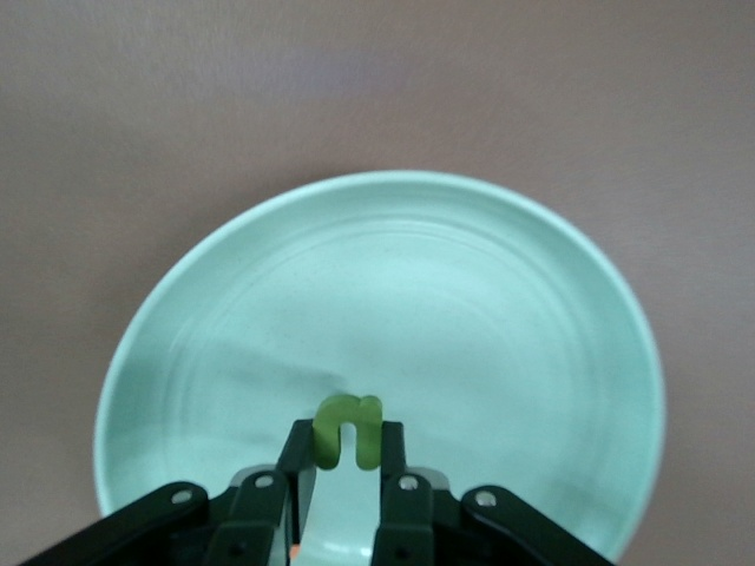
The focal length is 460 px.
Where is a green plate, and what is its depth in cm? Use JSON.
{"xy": [433, 294], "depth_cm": 16.9}
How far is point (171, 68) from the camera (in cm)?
14.9
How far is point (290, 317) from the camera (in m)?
0.163
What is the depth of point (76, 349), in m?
0.162
